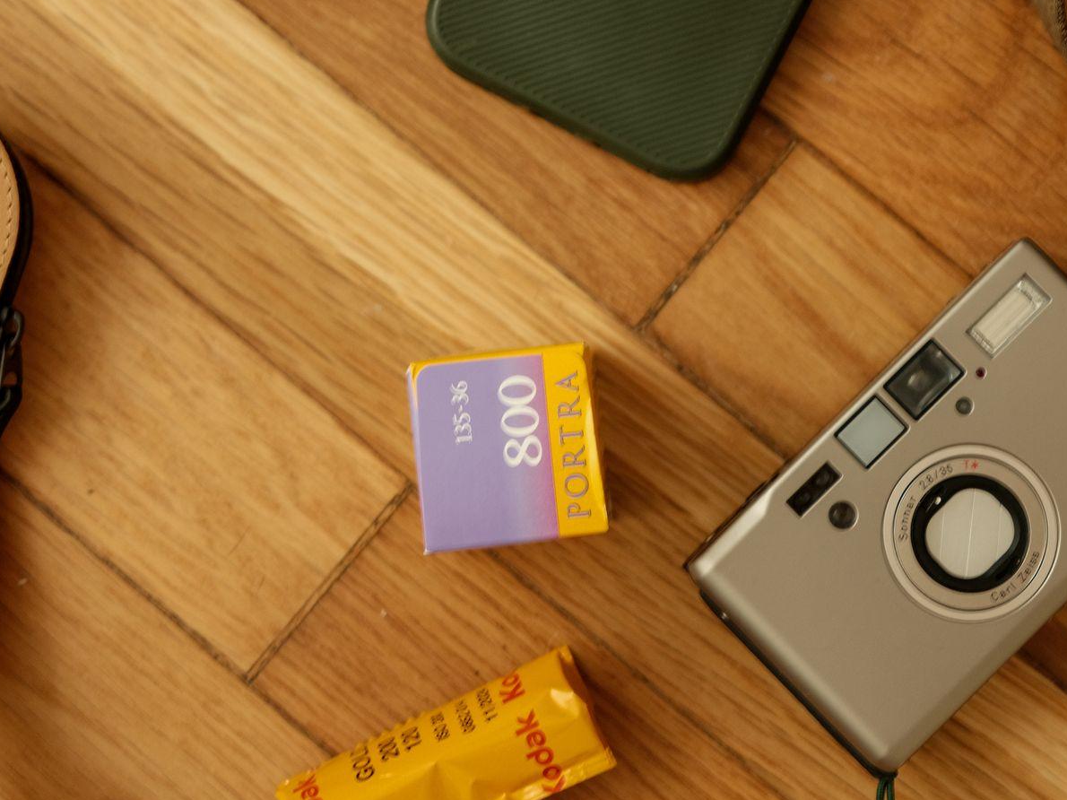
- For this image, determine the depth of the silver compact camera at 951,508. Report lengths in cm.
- 36.4 cm
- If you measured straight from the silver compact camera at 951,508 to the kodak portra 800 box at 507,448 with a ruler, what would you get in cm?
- 9.7 cm
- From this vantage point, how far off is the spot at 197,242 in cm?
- 39.3 cm
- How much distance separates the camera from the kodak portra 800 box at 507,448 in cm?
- 36.9 cm
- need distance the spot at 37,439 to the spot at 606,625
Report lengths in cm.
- 14.0 cm
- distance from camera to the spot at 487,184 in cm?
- 39.1 cm
